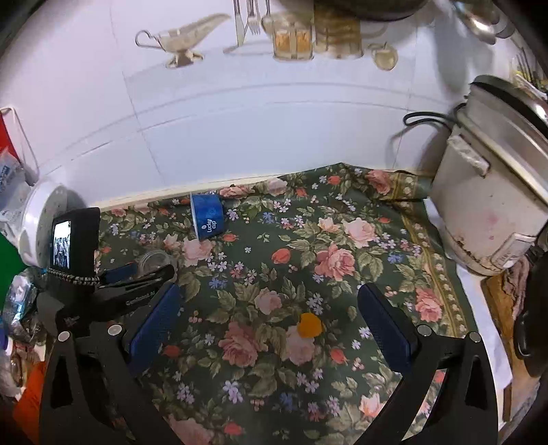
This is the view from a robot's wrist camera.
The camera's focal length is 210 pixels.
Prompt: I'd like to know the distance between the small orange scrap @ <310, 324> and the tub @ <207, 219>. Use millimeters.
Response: It comes to 195 mm.

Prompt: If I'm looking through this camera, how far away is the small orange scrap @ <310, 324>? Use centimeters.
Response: The depth is 22.8 cm.

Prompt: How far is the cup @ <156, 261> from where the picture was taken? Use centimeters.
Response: Close to 30.3 cm.

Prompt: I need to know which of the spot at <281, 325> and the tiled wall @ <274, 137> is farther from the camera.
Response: Probably the tiled wall @ <274, 137>.

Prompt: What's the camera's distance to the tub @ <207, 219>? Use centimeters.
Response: Close to 28.9 cm.

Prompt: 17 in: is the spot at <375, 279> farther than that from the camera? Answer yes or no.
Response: No

